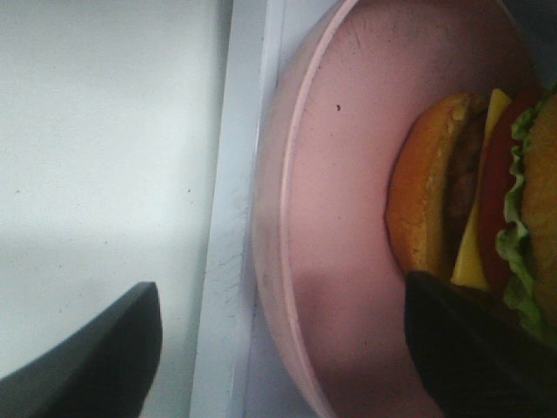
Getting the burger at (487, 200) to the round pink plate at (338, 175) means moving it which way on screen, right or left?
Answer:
left
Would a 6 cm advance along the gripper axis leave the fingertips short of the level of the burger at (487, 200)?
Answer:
Yes.
